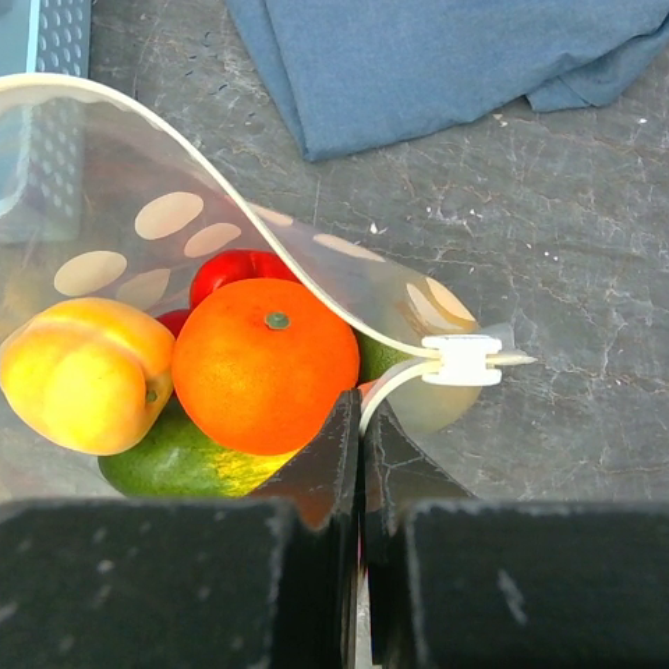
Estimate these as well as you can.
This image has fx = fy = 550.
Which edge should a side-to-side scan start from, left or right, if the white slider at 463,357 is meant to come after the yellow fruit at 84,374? left
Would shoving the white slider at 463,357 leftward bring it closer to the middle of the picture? yes
